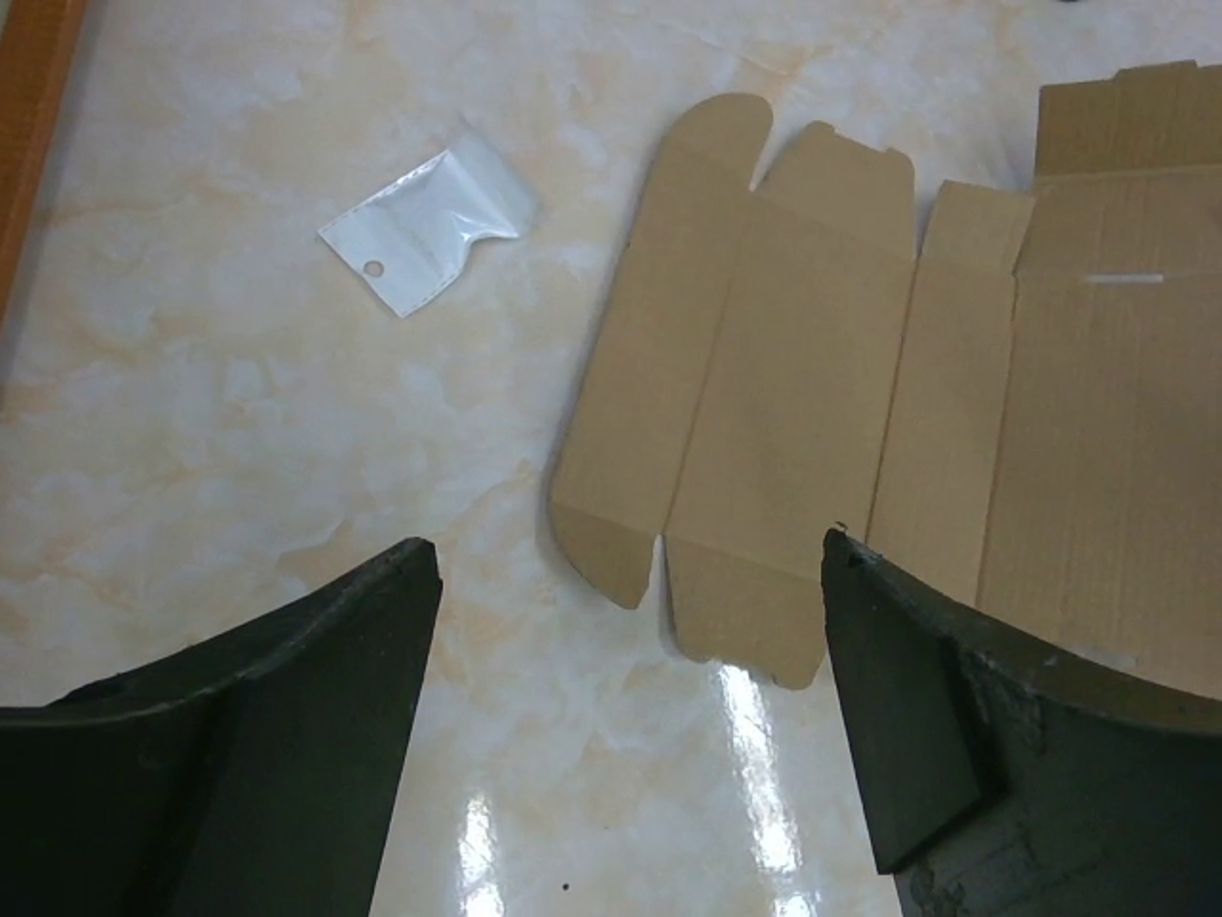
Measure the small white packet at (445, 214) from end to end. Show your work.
Actual size ≈ 8.0 cm
Edge pixels: (359, 276), (510, 169)
Apparent size = √((510 − 359)² + (276 − 169)²) = 185 px
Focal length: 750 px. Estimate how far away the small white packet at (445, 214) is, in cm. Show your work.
Distance from the camera = focal length × actual size / apparent size = 750 × 8.0 / 185 = 32.4 cm
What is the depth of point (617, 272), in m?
0.329
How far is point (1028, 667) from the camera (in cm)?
8.2
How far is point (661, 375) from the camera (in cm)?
32.4
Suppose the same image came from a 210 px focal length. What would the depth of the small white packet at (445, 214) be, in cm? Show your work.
Distance from the camera = focal length × actual size / apparent size = 210 × 8.0 / 185 = 9.1 cm
